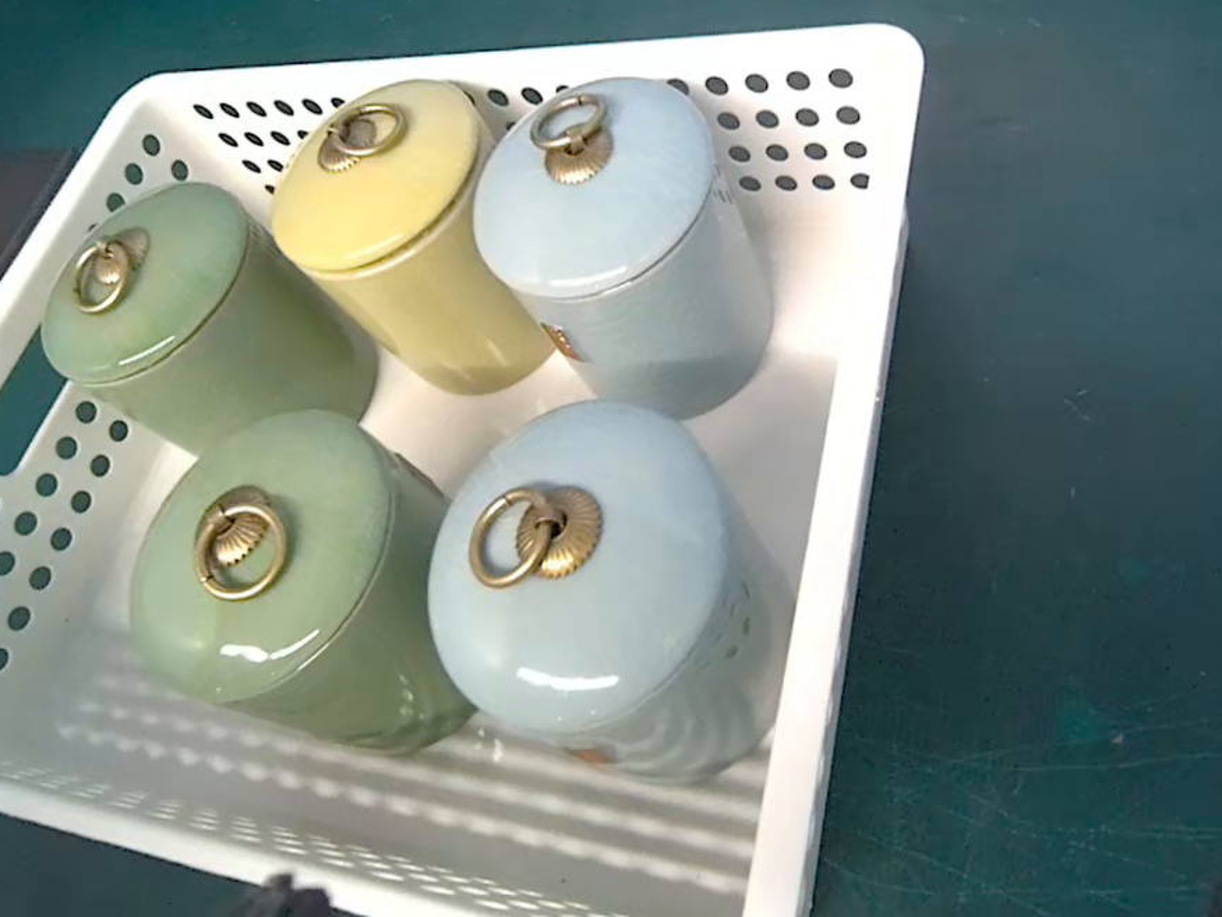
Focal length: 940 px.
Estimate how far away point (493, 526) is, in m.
0.239
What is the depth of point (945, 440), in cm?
32.1
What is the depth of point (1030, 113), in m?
0.378
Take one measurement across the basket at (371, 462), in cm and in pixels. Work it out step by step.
True size: about 25.5 cm
Opposite edges: (252, 881), (487, 54)
Apparent size = sqrt((487 - 252)^2 + (881 - 54)^2) = 860 px
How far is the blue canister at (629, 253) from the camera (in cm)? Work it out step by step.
True size: about 7.4 cm
Opposite edges: (519, 296), (739, 212)
Apparent size = sqrt((739 - 519)^2 + (296 - 212)^2) = 235 px
Distance from the camera = focal length * true size / apparent size = 940 * 7.4 / 235 = 29.6 cm
